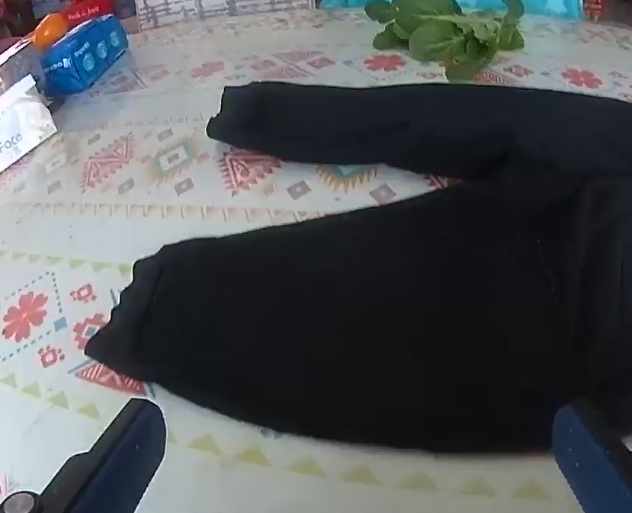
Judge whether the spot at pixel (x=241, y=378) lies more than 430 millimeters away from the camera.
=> nope
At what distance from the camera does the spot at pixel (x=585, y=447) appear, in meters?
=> 0.084 meters
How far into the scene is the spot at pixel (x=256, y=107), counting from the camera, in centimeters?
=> 46.3 centimeters
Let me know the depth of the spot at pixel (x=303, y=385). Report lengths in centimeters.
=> 26.4 centimeters
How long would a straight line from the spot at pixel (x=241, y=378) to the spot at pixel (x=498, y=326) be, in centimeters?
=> 15.8 centimeters
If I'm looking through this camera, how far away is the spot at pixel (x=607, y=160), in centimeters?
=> 33.6 centimeters
